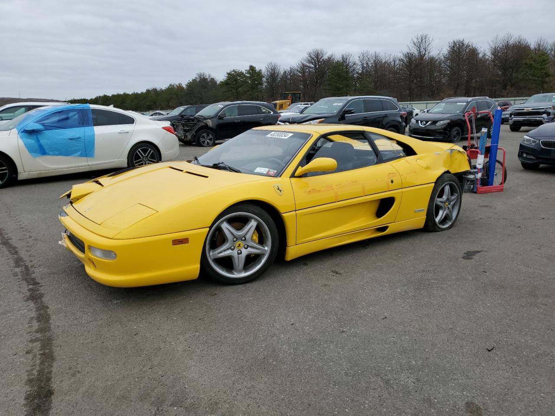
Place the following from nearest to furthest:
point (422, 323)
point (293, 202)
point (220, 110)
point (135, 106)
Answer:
point (422, 323) → point (293, 202) → point (220, 110) → point (135, 106)

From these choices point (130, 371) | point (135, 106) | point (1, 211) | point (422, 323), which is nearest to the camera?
point (130, 371)

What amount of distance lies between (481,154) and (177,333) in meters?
5.86

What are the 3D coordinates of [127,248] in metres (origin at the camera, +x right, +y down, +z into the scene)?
(-1.05, 0.28, 3.08)

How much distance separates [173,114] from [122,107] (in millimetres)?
63829

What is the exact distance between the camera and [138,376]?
7.98 feet

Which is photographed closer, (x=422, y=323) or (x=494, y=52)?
(x=422, y=323)

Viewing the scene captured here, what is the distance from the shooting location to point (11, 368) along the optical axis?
247cm

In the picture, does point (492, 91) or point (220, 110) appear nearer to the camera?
point (220, 110)

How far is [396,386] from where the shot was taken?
237cm

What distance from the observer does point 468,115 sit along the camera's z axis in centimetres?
732

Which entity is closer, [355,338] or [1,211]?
[355,338]

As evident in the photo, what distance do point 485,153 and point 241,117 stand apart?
944 centimetres

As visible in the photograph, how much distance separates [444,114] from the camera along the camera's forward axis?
14984 mm

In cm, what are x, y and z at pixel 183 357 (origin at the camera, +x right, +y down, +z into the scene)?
(-56, 89, 262)

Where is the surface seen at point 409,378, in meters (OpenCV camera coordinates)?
(0.74, 0.95, 2.44)

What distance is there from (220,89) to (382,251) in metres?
60.3

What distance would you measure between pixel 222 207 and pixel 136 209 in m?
0.64

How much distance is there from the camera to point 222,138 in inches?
597

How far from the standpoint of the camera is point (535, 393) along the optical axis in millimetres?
2307

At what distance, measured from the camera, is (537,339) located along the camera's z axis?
2.83 meters

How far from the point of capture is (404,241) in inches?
190

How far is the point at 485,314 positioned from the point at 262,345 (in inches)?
65.1
